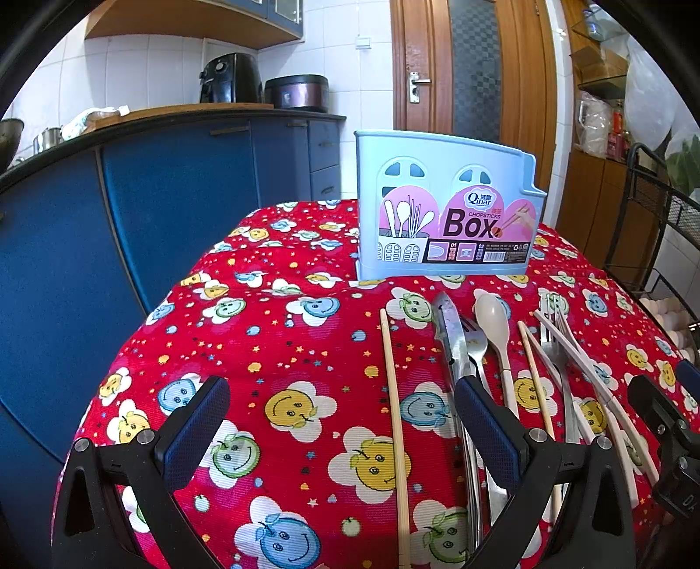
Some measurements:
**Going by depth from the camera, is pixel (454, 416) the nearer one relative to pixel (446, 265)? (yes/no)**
yes

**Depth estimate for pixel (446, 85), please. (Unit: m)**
0.944 m

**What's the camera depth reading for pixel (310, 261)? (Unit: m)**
0.293 m

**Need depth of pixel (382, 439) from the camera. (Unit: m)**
0.122 m

